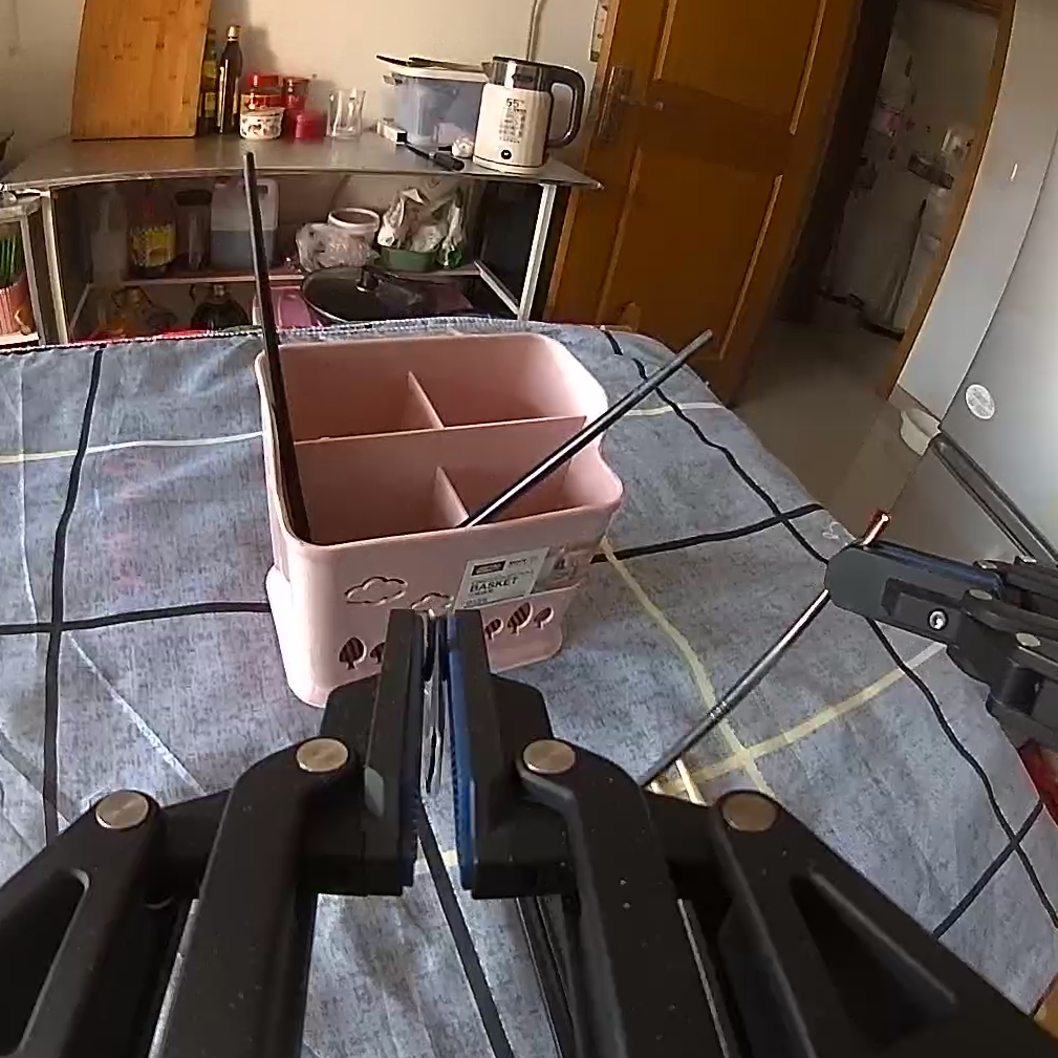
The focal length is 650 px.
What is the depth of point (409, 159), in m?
1.226
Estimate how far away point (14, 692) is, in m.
0.257
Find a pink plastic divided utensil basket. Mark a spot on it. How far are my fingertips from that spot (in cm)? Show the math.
Where the fingertips would meet: pixel (438, 630), depth ≈ 13.1 cm
Pink plastic divided utensil basket: pixel (396, 469), depth ≈ 27.8 cm
Ahead = object depth - fingertip depth = 27.8 - 13.1 = 14.7 cm
Right of the fingertips ≈ -1.8 cm
Down from the fingertips ≈ -3.2 cm
Distance = sqrt(ahead^2 + right^2 + down^2) = sqrt(14.7^2 + (-1.8)^2 + (-3.2)^2) = 15.2 cm
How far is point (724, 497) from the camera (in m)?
0.466
